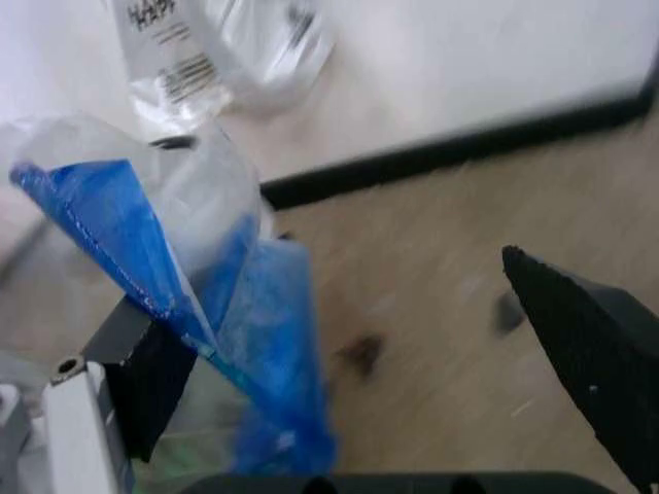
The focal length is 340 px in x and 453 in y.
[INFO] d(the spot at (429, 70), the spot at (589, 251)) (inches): 10.2
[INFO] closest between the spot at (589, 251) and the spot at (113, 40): spot at (589, 251)
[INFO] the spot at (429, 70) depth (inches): 18.0
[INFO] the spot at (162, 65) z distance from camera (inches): 16.9
